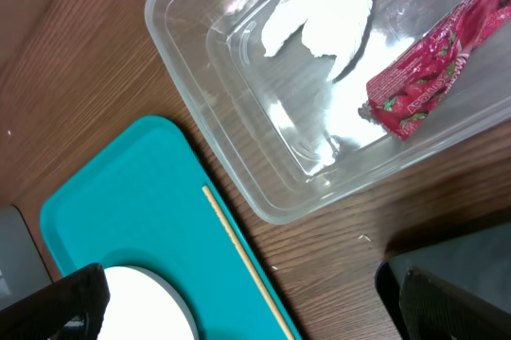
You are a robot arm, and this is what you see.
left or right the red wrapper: right
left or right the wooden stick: left
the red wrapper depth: 22 centimeters
